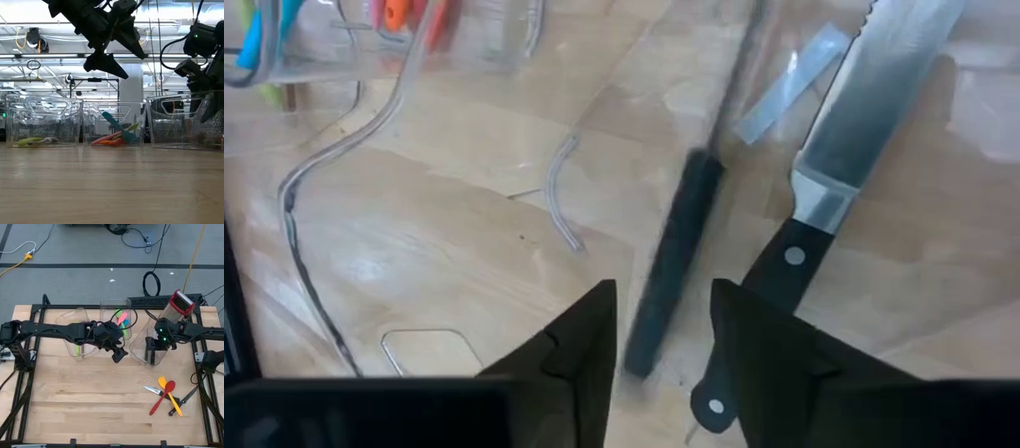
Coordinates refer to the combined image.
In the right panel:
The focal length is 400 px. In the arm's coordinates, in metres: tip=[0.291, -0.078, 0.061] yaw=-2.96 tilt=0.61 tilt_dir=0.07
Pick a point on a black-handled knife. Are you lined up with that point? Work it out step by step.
Black-handled knife: at (808, 236)
Spot straight below the gripper: (741, 235)
Gap right in the picture ≈ 0.027 m
Gap up in the picture ≈ 0.010 m
Picture right, in the arm's axes = (cos(yaw), sin(yaw)) = (cos(-2.96), sin(-2.96)) = (-0.984, -0.181)
Picture up, in the arm's axes = (-sin(yaw), cos(yaw)) = (0.181, -0.984)
Move = gap right * picture right + gap up * picture up = 0.027 * (-0.984, -0.181) + 0.010 * (0.181, -0.984) = (-0.025, -0.015) m
Goal = tip + move = (0.291, -0.078) + (-0.025, -0.015) = (0.266, -0.093) m
Distance to move = sqrt((-0.025)^2 + (-0.015)^2) = 0.029 m
Lined up (within 0.02 m)? 0.029 >= 0.02, so no
